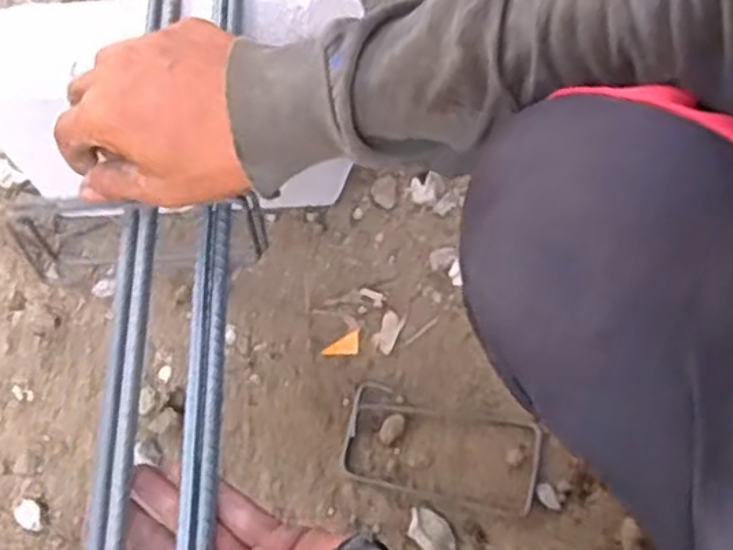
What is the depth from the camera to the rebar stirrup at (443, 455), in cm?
64.2
